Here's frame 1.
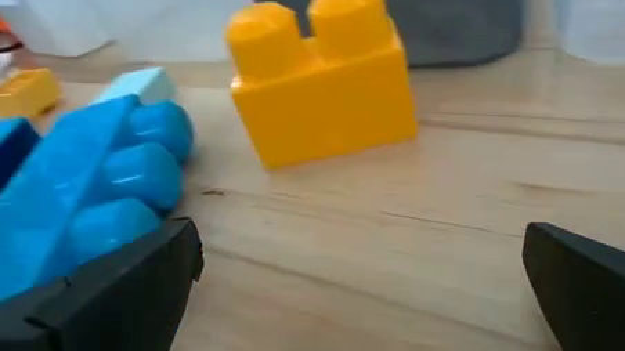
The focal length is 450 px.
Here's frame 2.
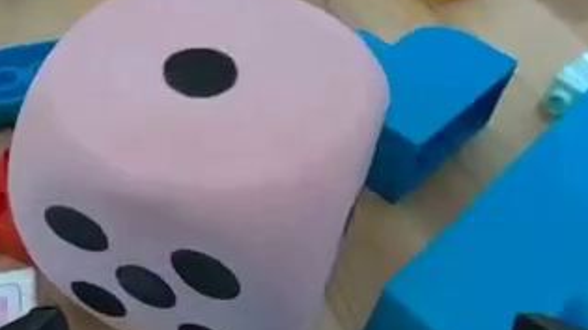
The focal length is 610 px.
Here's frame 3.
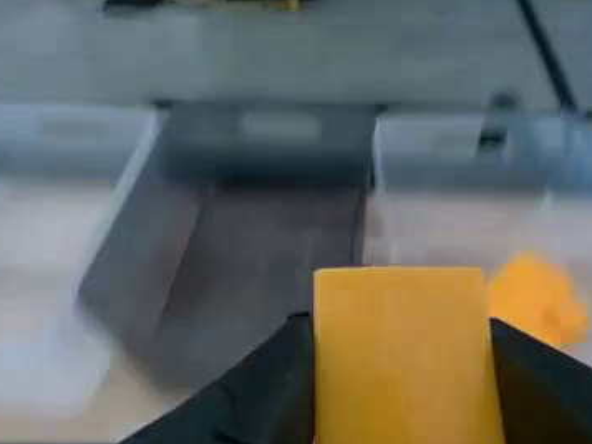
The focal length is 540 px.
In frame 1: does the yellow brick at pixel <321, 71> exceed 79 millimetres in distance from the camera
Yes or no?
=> yes
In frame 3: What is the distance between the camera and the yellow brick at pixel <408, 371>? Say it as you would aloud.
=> eighty-eight millimetres
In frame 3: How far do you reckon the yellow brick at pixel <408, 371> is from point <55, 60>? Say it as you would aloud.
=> two thousand six hundred ninety-three millimetres
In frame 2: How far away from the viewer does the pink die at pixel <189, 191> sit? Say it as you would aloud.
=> one hundred twenty-three millimetres
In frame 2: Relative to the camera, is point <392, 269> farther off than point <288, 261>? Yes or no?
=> yes
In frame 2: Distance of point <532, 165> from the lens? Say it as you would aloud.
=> two hundred three millimetres
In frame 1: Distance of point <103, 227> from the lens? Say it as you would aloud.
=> one hundred forty-one millimetres
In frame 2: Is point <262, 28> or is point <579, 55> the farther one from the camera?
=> point <579, 55>
